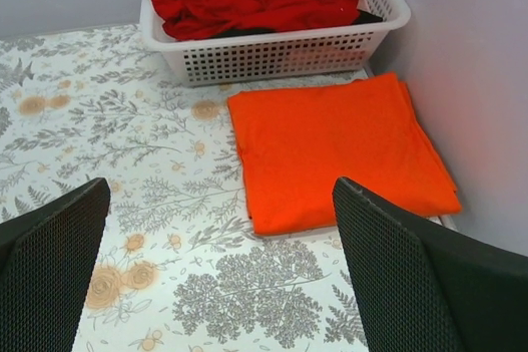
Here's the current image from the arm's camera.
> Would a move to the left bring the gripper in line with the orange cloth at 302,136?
Nope
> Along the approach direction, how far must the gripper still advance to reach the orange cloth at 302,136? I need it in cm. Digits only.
22.8
